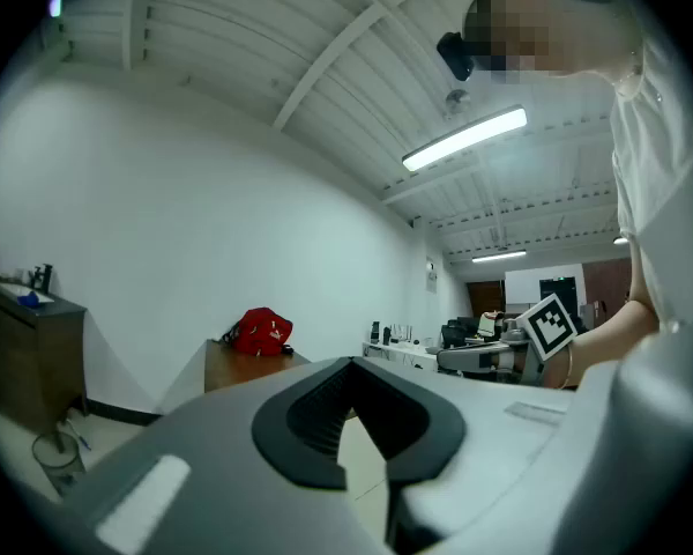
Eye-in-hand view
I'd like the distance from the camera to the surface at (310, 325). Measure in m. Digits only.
1.49
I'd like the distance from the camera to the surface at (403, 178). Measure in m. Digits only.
2.16
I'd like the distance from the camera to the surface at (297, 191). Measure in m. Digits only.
1.50
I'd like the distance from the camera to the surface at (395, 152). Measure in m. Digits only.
1.75
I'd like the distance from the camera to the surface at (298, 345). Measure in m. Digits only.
1.39
